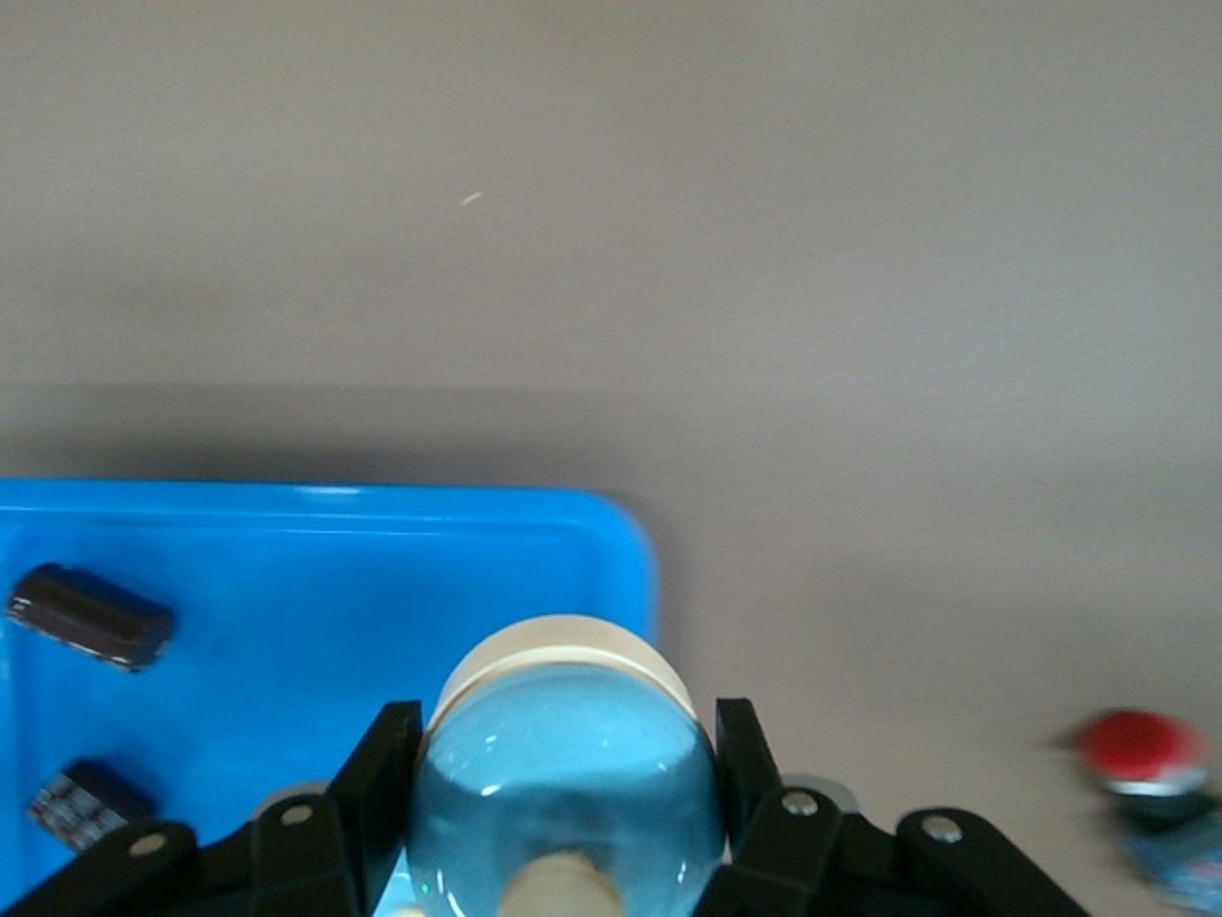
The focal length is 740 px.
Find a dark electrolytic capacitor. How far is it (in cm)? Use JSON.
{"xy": [62, 602], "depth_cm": 31.8}
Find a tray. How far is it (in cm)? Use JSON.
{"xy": [329, 602], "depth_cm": 33.8}
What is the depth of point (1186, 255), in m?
0.309
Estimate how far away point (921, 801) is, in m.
0.332
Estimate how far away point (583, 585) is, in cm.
33.1
